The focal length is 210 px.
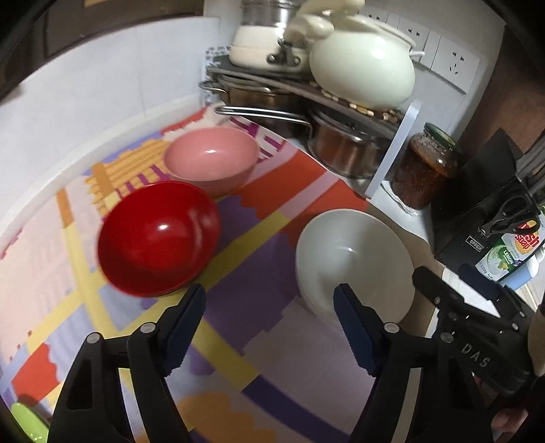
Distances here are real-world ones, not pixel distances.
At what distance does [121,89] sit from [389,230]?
48.0 cm

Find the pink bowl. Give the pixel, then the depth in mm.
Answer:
(211,160), 292 mm

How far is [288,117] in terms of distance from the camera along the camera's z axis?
1.024 feet

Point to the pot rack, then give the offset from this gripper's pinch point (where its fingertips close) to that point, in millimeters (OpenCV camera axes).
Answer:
[394, 149], offset (156, -139, 85)

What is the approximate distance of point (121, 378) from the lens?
0.130 meters

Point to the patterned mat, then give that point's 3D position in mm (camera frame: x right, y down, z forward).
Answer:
(259,252), at (-12, 23, 236)

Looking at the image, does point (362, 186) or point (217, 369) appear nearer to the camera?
point (217, 369)

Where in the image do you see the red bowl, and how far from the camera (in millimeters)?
[156,239], 205 millimeters

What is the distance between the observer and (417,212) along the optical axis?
313 mm

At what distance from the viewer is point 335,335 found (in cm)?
19.0

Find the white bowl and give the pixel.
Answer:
(354, 266)

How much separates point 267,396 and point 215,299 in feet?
0.362

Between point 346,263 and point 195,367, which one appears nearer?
point 195,367

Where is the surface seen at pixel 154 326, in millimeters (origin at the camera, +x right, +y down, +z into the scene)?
(-46, 38, 69)

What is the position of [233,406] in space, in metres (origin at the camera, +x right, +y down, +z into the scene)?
(-0.034, 0.158, 0.139)

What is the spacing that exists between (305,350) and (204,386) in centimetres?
10.3

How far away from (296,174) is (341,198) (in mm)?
81

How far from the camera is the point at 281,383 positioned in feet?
0.518

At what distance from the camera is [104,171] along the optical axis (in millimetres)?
273

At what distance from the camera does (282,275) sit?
22.3cm

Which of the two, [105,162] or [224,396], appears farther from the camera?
[105,162]

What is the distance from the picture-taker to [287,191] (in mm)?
299
